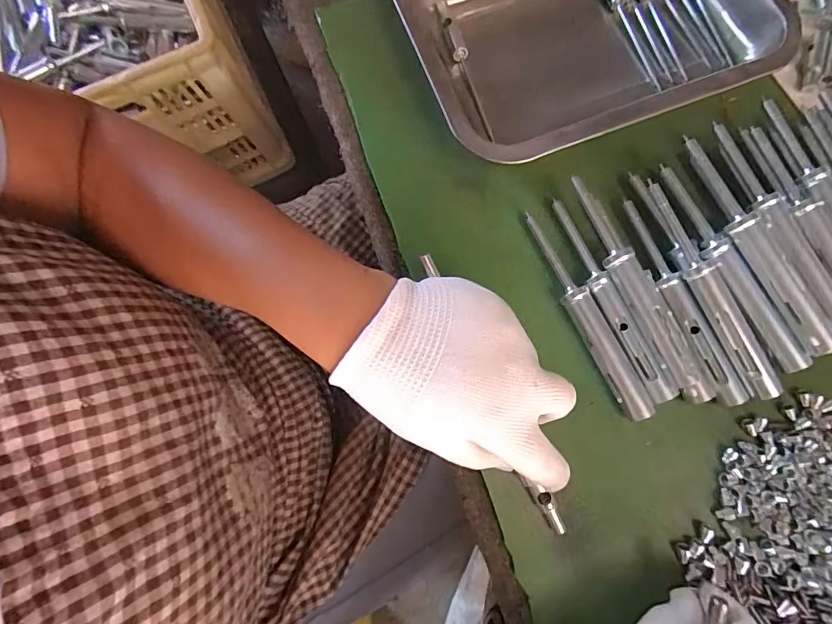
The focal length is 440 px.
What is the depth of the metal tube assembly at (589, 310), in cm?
28.0
